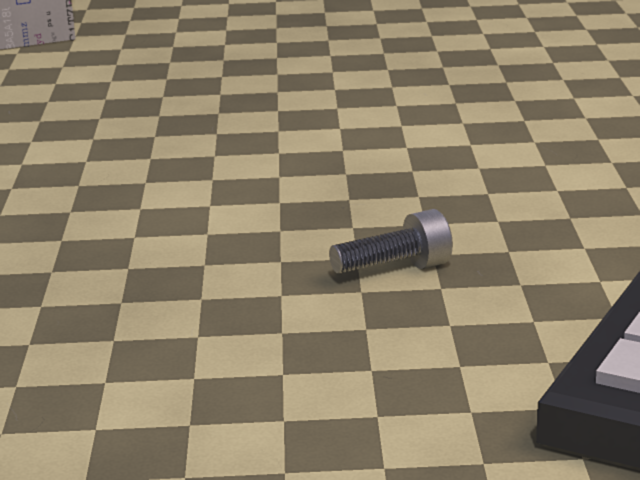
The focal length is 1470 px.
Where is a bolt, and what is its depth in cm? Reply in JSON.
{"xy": [411, 242], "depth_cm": 39.4}
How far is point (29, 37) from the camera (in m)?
0.60
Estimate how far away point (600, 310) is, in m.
0.38
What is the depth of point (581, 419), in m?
0.31
